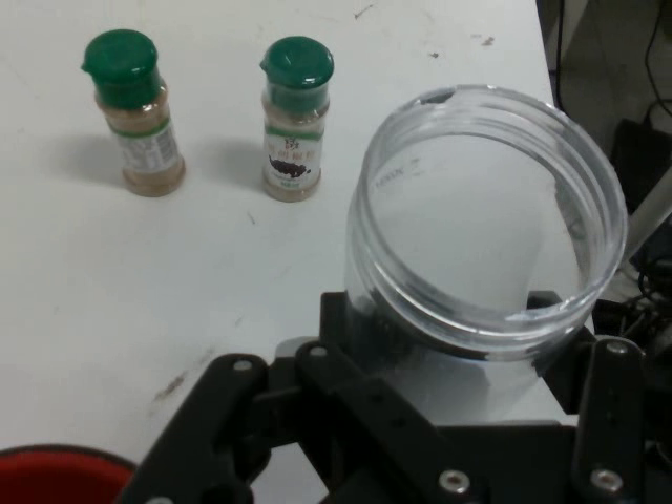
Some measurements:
### Guess how far the point at <630, 264> is from the lens. Give it in inches.
40.4

### In this image, is the point at <315, 384> over 9.2 inches away from the camera? (yes/no)
No.

### So how far away from us is the point at <175, 290> in this picture? Give it in inches.
14.6

### Depth of the point at <284, 22> minus depth of the point at <256, 376>? Give it in inches.
14.0

### Depth estimate for the point at <154, 140>, please. Give it in inches.
14.2

### Could you tell me how far apart the point at <315, 384> and the point at <175, 290> really are? Give it in inches.
10.1

### How far away does the point at <177, 231> sit from the point where this was shot? Give it in inches.
15.4

